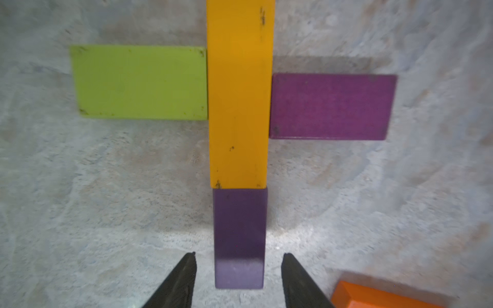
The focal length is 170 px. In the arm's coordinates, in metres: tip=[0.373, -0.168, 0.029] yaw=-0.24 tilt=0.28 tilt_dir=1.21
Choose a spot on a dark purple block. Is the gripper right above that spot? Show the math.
Dark purple block: at (240, 227)
Where the gripper would land: (239, 257)
Error right in the picture ≈ 0.000 m
Error up in the picture ≈ 0.017 m
Picture right, in the arm's axes = (cos(yaw), sin(yaw)) = (cos(-0.24), sin(-0.24)) = (0.971, -0.238)
Picture up, in the arm's axes = (-sin(yaw), cos(yaw)) = (0.238, 0.971)
Move = error right × picture right + error up × picture up = 0.000 × (0.971, -0.238) + 0.017 × (0.238, 0.971) = (0.004, 0.017) m
New position = tip + move = (0.373, -0.168) + (0.004, 0.017) = (0.377, -0.151) m
Distance to move = √(0.004² + 0.017²) = 0.017 m
Lined up (within 0.02 m)? 0.017 < 0.02, so yes
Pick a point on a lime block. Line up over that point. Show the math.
Lime block: at (141, 82)
Where the gripper would land: (239, 257)
Error right in the picture ≈ -0.044 m
Error up in the picture ≈ 0.086 m
Picture right, in the arm's axes = (cos(yaw), sin(yaw)) = (cos(-0.24), sin(-0.24)) = (0.971, -0.238)
Picture up, in the arm's axes = (-sin(yaw), cos(yaw)) = (0.238, 0.971)
Move = error right × picture right + error up × picture up = -0.044 × (0.971, -0.238) + 0.086 × (0.238, 0.971) = (-0.022, 0.094) m
New position = tip + move = (0.373, -0.168) + (-0.022, 0.094) = (0.351, -0.074) m
Distance to move = √((-0.022)² + 0.094²) = 0.097 m
Lined up to begin with (within 0.02 m)? 0.097 ≥ 0.02, so no
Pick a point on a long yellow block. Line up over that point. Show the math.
Long yellow block: at (238, 93)
Where the gripper would land: (239, 257)
Error right in the picture ≈ 0.000 m
Error up in the picture ≈ 0.081 m
Picture right, in the arm's axes = (cos(yaw), sin(yaw)) = (cos(-0.24), sin(-0.24)) = (0.971, -0.238)
Picture up, in the arm's axes = (-sin(yaw), cos(yaw)) = (0.238, 0.971)
Move = error right × picture right + error up × picture up = 0.000 × (0.971, -0.238) + 0.081 × (0.238, 0.971) = (0.019, 0.079) m
New position = tip + move = (0.373, -0.168) + (0.019, 0.079) = (0.392, -0.089) m
Distance to move = √(0.019² + 0.079²) = 0.081 m
Lined up to begin with (within 0.02 m)? 0.081 ≥ 0.02, so no
